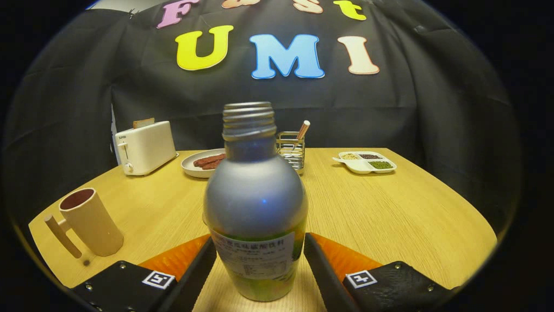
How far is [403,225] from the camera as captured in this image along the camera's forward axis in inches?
7.70

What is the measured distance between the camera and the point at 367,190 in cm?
31.0

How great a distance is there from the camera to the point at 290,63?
659 millimetres

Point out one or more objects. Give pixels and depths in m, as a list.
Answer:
- wooden table (400, 209): 0.235 m

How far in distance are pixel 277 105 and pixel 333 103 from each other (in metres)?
0.233

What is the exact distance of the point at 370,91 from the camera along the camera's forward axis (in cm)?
64.0

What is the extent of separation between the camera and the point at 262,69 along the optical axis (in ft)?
2.218

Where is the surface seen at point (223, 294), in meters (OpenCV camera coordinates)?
(-0.051, 0.160, 0.120)

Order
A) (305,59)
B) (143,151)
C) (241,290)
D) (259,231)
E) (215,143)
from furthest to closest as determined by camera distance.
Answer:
(215,143)
(305,59)
(143,151)
(241,290)
(259,231)

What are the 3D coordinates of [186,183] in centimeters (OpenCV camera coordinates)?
(-21.6, 7.4, 38.4)

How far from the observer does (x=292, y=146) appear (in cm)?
42.9

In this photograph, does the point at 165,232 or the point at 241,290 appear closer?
the point at 241,290

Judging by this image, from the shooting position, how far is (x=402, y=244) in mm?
160

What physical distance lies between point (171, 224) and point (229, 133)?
25.0cm

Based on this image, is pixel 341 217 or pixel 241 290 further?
pixel 341 217

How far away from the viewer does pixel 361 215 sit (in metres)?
0.239

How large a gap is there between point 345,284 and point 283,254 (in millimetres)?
44

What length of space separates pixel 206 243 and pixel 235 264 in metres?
0.035
